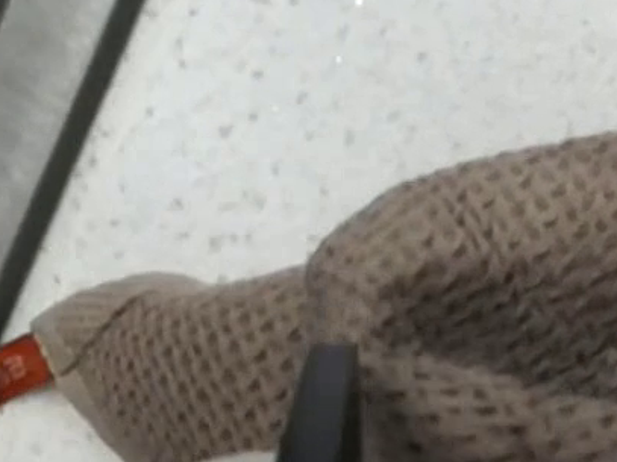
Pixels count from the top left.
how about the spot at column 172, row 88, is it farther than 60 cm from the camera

nope

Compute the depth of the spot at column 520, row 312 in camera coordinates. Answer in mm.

about 180 mm

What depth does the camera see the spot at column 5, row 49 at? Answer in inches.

about 10.3 in

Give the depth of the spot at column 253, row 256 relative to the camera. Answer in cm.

about 25.0 cm

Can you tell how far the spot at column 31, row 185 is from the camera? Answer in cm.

about 26.6 cm

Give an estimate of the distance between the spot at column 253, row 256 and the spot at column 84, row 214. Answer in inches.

about 1.7 in

